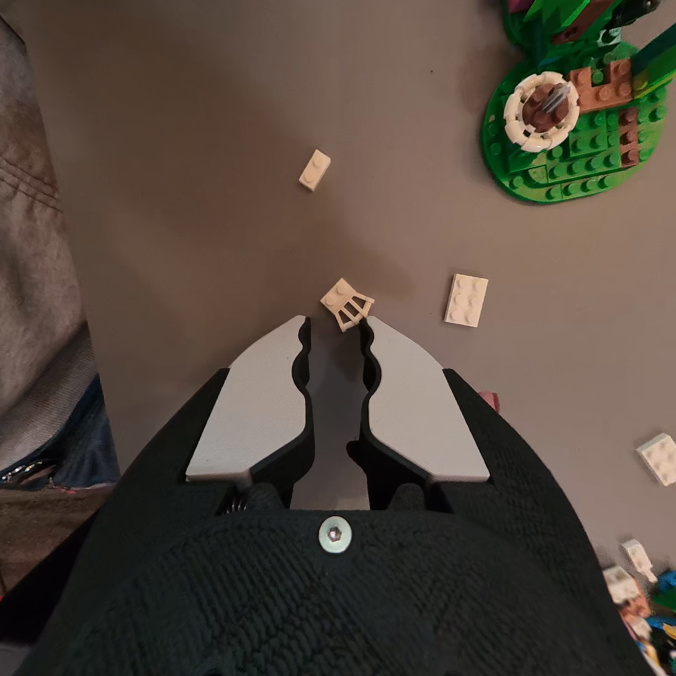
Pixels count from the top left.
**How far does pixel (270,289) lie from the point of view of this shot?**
146 millimetres.

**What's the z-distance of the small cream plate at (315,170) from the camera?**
135 millimetres.

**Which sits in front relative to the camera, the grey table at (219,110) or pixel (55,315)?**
The grey table at (219,110).

